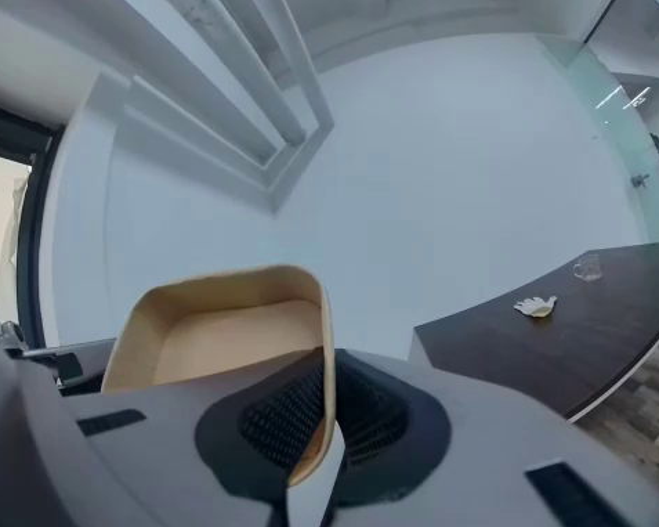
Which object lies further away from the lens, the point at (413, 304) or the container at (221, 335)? The point at (413, 304) is more distant.
